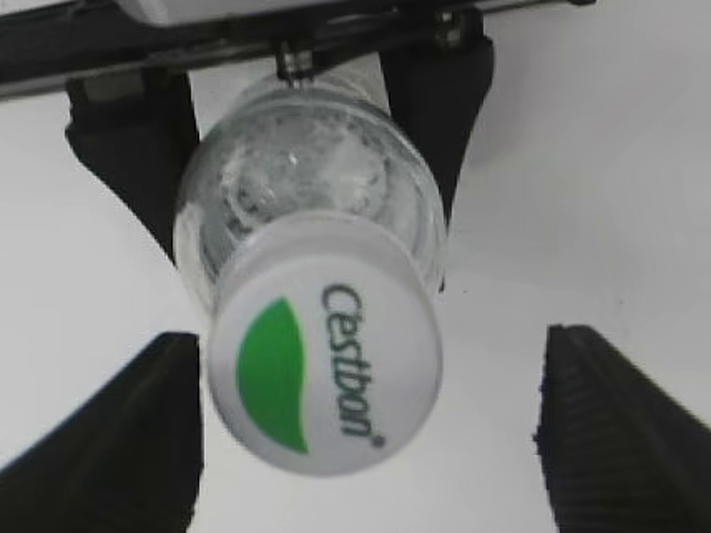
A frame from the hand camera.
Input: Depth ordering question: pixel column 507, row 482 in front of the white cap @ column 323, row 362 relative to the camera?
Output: No
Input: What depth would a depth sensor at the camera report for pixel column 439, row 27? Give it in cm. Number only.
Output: 19.0
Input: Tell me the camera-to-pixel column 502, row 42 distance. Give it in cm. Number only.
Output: 27.1
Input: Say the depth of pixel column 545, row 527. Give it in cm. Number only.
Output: 31.2
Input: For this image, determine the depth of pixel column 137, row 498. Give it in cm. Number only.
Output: 9.3
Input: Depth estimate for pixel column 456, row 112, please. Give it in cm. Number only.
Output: 19.7
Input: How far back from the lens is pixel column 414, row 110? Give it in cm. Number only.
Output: 19.5
